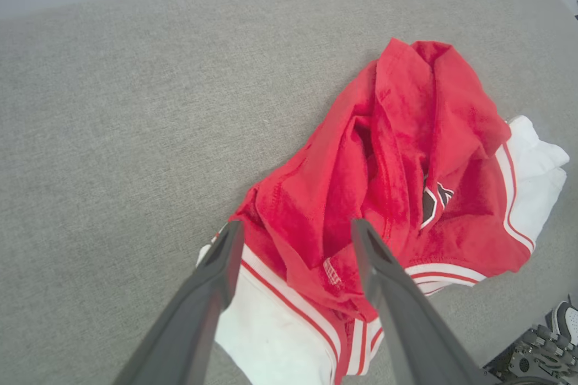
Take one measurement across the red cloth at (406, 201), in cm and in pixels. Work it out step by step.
Actual span ≈ 19.2 cm
Opposite edges: (324, 120), (477, 271)
Span in pixels = √((477 − 324)² + (271 − 120)²) = 215 px
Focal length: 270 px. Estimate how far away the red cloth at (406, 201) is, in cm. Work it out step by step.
Distance from the camera = focal length × actual span ÷ span in pixels = 270 × 19.2 ÷ 215 = 24.1 cm
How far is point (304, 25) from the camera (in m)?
0.29
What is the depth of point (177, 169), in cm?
22.4
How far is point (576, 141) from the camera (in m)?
0.34
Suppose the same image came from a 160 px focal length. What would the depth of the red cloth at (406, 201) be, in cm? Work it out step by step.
Distance from the camera = focal length × actual span ÷ span in pixels = 160 × 19.2 ÷ 215 = 14.3 cm
